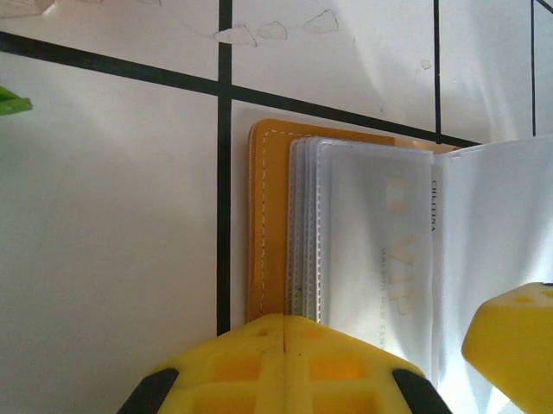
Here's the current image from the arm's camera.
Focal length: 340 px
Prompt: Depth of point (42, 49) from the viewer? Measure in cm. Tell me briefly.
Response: From where the picture was taken, point (42, 49) is about 6.9 centimeters away.

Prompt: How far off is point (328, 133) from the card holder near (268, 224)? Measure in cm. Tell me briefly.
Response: A straight line from the card holder near (268, 224) to point (328, 133) would be 3.9 centimeters long.

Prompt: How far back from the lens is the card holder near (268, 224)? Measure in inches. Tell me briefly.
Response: Looking through the camera, the card holder near (268, 224) is about 3.6 inches away.

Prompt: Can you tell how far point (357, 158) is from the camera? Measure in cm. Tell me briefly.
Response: Point (357, 158) appears at a camera distance of 9.9 centimeters.

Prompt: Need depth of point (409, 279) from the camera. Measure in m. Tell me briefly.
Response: The range from the camera to point (409, 279) is 0.113 meters.

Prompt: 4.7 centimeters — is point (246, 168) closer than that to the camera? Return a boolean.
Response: false

